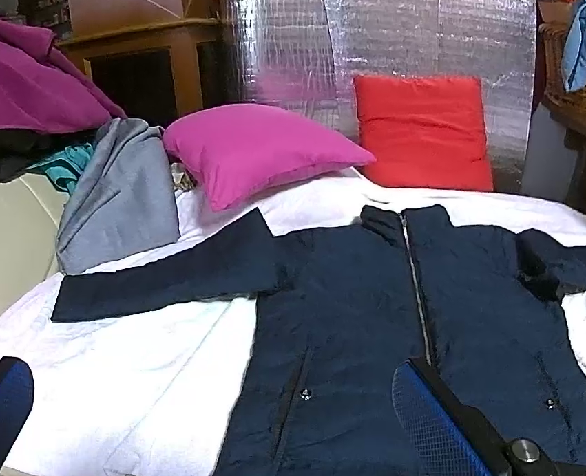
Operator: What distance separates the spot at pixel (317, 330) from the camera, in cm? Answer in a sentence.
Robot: From the viewpoint of this photo, the spot at pixel (317, 330) is 55.4 centimeters away.
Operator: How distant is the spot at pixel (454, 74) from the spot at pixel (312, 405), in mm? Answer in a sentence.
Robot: As the crow flies, the spot at pixel (312, 405) to the spot at pixel (454, 74) is 1134 millimeters.
